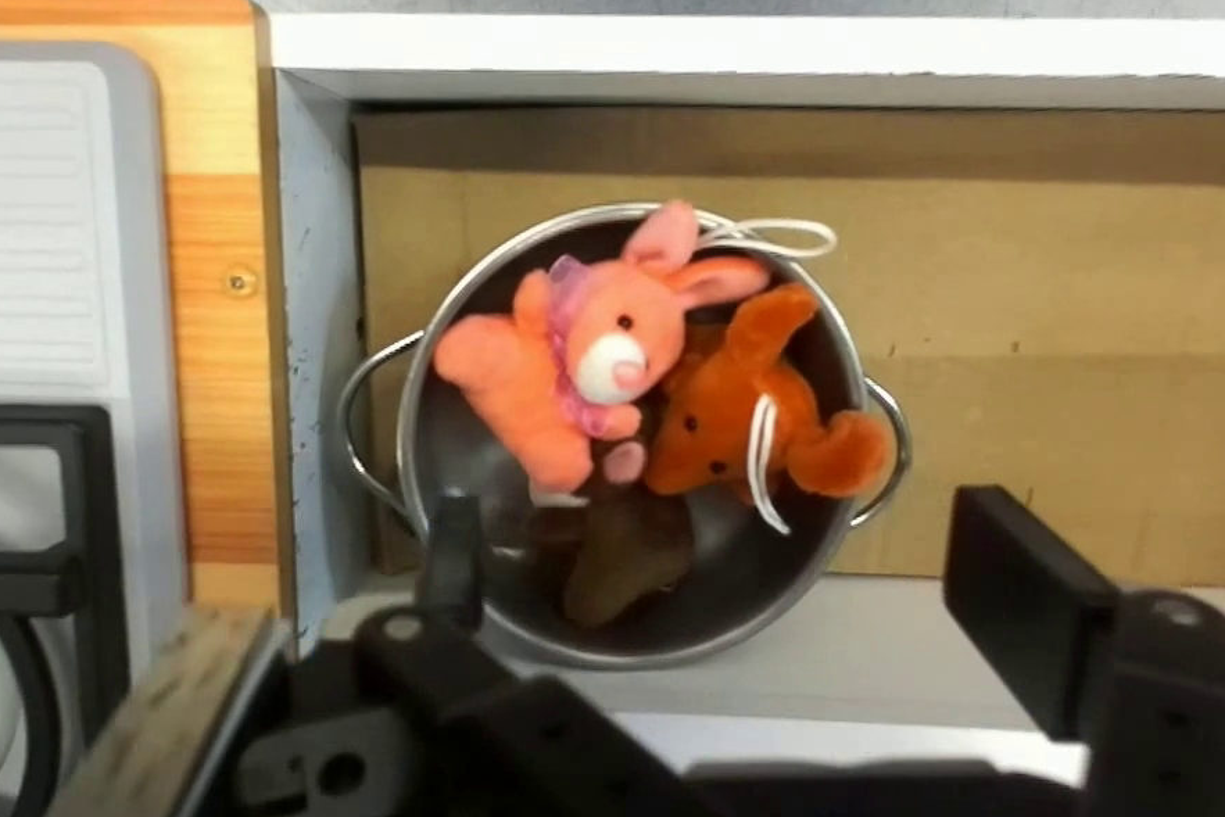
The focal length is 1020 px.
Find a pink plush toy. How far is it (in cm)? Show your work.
Position in the image: (512, 389)
Edge pixels: (491, 429), (698, 232)
Apparent span = √((698 − 491)² + (429 − 232)²) = 286 px
Physical span ≈ 7.2 cm
Distance from the camera = focal length × physical span ÷ apparent span = 1020 × 7.2 ÷ 286 = 25.7 cm
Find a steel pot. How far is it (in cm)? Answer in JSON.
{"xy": [738, 570], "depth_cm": 28.1}
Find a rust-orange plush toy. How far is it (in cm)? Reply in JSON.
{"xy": [731, 402], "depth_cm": 26.0}
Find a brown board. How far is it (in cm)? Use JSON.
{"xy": [1129, 430], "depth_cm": 30.9}
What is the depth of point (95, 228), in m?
0.210
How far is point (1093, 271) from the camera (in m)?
0.296
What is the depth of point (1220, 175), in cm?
28.6
